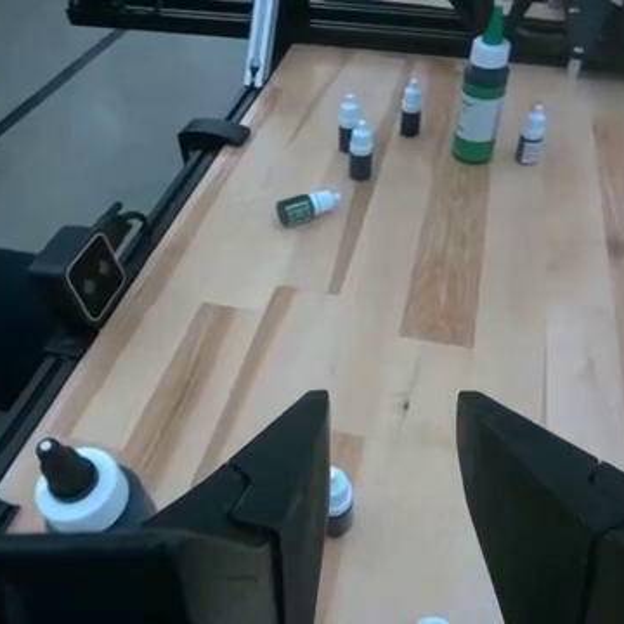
Ignoring horizontal offset, is the dark nozzle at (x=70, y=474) down or up from the larger bottle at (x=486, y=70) in the frame?
(a) up (b) down
=> (b) down
Which way — right or left — should the gripper move to line up with the larger bottle?
(a) left (b) right
=> (b) right
Looking at the picture, are the fingertips to the right or to the left of the dark nozzle?
(a) right (b) left
=> (a) right
Which way, closer to the camera or farther from it, must the dark nozzle be carried to arrive at the larger bottle?
(a) farther (b) closer
=> (a) farther
